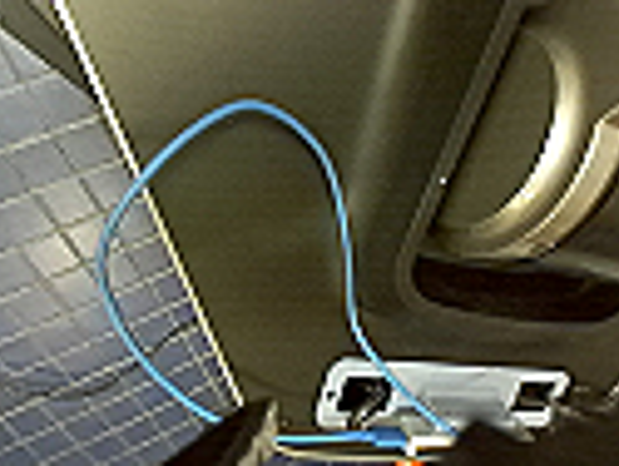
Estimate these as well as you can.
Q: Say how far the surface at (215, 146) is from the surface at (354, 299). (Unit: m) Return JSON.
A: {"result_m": 0.117}
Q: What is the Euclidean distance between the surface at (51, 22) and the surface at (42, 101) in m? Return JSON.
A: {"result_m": 0.314}
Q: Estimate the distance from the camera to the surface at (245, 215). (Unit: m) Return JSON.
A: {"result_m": 0.230}
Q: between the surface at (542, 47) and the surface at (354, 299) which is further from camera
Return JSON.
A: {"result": "surface at (354, 299)"}
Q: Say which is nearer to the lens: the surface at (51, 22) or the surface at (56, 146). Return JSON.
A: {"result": "surface at (51, 22)"}
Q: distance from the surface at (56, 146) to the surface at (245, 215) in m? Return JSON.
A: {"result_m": 0.360}
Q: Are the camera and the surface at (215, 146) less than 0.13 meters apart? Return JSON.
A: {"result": false}
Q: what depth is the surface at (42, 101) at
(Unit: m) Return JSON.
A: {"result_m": 0.467}
